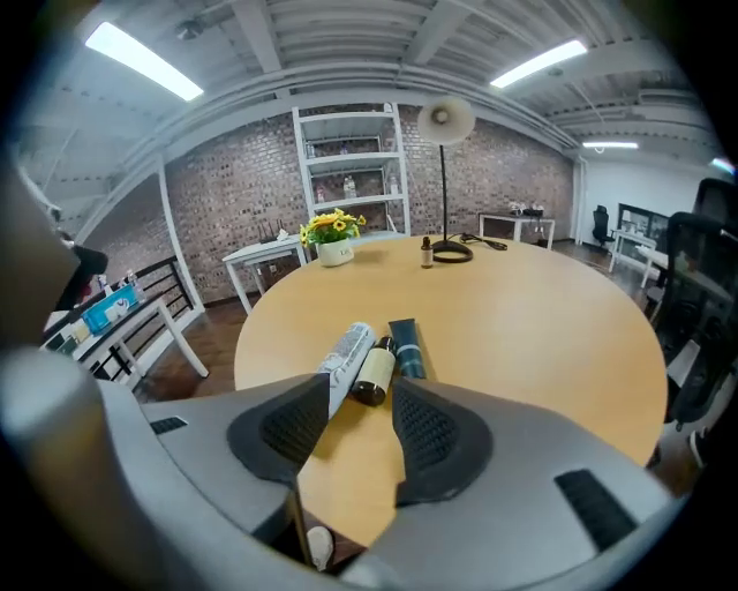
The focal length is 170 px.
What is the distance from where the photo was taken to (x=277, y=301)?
1.303 feet

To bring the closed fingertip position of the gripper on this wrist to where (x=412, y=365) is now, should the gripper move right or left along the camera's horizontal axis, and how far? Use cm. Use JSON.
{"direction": "right", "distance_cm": 5.4}

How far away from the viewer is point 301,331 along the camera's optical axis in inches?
10.85

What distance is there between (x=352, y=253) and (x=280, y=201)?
1.997 meters

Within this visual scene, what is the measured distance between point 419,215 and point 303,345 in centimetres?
256.3

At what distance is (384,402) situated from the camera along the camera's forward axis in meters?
0.151

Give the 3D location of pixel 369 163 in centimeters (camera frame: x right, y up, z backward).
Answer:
(5.2, 140.6, -167.5)

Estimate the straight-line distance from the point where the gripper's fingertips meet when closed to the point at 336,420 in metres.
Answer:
0.078

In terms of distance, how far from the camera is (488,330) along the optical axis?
0.211 meters

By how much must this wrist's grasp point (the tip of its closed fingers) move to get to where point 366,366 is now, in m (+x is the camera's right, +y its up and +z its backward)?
(0.008, -0.021, -0.057)

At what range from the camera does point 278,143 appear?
1.683 m

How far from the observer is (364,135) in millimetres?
1761

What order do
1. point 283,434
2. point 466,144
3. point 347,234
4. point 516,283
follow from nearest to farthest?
point 283,434 < point 516,283 < point 347,234 < point 466,144

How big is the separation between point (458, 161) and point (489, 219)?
1135mm

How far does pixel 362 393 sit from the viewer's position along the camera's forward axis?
14.6 cm

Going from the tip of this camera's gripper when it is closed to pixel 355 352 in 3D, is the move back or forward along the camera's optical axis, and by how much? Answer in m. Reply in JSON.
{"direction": "forward", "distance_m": 0.068}

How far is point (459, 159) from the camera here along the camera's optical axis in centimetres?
207.3

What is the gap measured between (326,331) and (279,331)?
0.090 m

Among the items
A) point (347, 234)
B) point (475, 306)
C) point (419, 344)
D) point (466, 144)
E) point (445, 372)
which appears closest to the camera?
point (445, 372)

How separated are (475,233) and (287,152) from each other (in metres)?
3.065

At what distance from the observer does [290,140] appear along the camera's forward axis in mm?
1692

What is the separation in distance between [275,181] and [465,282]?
2475 millimetres

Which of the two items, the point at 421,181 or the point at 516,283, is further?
the point at 421,181

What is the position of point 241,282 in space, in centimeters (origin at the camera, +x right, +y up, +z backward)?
(-186.6, 13.0, -232.2)

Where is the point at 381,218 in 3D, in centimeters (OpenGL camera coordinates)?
(22.3, 99.0, -228.9)

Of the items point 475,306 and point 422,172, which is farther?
point 422,172

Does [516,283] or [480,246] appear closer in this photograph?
[516,283]
